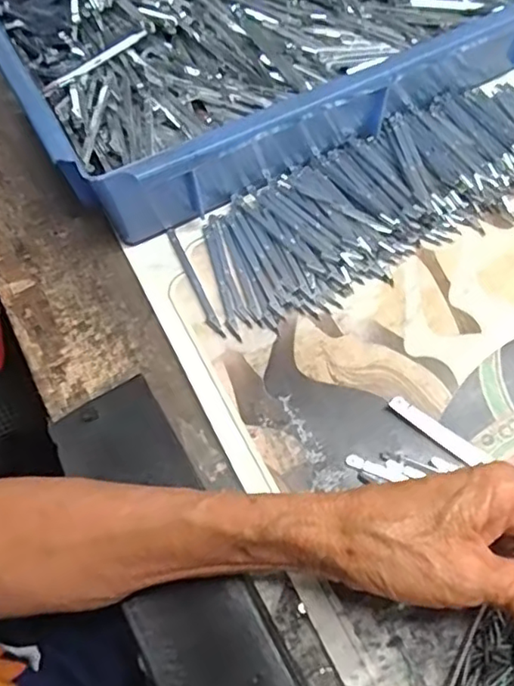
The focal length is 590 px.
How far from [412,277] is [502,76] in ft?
0.72

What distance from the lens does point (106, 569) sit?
0.911 ft

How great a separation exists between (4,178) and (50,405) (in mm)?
198

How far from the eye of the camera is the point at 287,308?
382mm

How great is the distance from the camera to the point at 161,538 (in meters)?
0.27

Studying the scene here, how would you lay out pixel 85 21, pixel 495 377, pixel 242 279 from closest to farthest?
1. pixel 495 377
2. pixel 242 279
3. pixel 85 21

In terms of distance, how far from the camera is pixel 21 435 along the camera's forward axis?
423 millimetres

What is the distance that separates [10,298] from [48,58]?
19.1cm

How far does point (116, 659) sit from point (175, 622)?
0.424 feet

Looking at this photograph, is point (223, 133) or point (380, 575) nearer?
point (380, 575)

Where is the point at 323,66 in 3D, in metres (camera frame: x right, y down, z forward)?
(0.053, -0.217, 0.446)

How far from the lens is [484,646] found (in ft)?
0.94

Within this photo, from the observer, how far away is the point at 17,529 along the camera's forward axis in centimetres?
28.2

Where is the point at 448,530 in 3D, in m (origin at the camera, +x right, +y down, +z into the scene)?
(0.074, 0.072, 0.225)

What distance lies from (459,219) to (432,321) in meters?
0.09

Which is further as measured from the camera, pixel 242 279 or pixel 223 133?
pixel 242 279

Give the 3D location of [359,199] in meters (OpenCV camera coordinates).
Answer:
(0.074, -0.103, 0.411)

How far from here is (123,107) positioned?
1.430 feet

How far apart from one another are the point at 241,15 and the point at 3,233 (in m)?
0.25

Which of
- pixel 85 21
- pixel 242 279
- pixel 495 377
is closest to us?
pixel 495 377

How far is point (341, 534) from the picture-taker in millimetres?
234

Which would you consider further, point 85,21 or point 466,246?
point 85,21

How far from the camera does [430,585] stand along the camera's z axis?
0.22 meters
